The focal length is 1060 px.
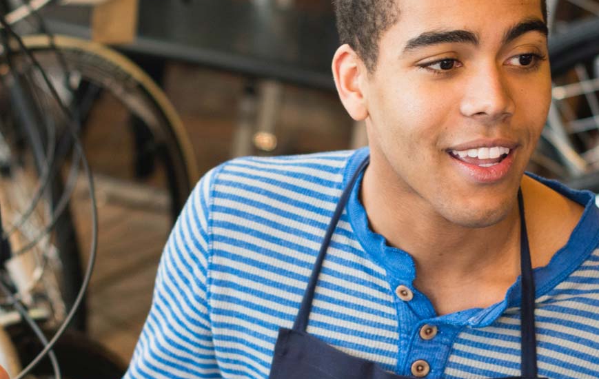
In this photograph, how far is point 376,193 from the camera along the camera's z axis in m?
1.06

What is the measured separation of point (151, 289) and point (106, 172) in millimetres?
711

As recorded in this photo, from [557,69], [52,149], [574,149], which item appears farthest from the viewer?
[574,149]

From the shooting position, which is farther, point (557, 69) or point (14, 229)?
point (557, 69)

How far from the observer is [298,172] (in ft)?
3.70

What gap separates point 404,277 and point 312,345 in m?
0.11

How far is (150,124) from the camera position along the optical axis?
2.34 metres

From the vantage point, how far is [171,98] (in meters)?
4.17

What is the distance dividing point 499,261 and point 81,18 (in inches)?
74.8

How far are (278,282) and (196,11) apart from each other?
1938 mm

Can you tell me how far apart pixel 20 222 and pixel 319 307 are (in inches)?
20.6

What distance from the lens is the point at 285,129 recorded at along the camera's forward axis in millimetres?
3950

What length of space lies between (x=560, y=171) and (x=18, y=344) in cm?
150

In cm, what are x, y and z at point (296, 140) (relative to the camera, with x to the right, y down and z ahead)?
(-1, -18, 382)

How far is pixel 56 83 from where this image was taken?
2354 mm

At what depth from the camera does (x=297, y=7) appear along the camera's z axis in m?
3.23

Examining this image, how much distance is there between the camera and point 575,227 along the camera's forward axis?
1037 millimetres

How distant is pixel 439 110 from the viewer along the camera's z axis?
0.96 meters

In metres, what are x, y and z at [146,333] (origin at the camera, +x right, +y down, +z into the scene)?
(-0.17, 0.16, 1.16)

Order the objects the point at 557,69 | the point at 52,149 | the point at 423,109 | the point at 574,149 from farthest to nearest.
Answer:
1. the point at 574,149
2. the point at 557,69
3. the point at 52,149
4. the point at 423,109

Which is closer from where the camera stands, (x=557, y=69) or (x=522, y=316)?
(x=522, y=316)

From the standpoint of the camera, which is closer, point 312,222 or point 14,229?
point 312,222

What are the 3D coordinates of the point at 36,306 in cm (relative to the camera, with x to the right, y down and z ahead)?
(-38, 17, 148)
